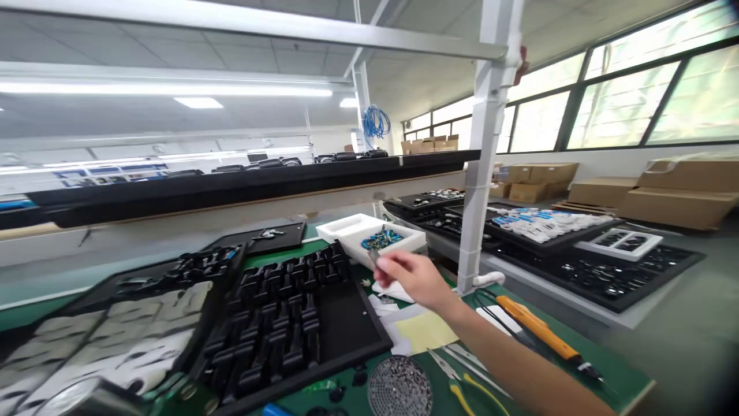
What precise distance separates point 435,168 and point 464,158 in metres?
0.06

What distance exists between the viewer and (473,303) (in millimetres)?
539

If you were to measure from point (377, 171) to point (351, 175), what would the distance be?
0.148 ft

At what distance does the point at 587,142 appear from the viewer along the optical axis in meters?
2.65

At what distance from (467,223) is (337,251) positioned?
0.57 meters

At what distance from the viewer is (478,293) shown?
0.55 metres

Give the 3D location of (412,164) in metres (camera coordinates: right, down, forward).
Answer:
(0.067, -0.106, 0.316)

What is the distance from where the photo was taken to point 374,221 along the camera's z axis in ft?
3.67

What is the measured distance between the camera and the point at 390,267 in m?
0.25

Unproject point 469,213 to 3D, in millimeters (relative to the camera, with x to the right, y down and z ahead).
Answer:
(233, 11, 442)

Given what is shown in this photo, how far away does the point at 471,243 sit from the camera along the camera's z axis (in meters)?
0.47

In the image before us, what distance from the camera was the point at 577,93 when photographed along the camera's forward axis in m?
2.14

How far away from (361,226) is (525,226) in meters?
0.78

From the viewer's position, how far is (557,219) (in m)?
0.78

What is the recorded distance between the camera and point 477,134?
360mm

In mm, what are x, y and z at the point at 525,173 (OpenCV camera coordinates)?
(2724, -873, 3245)
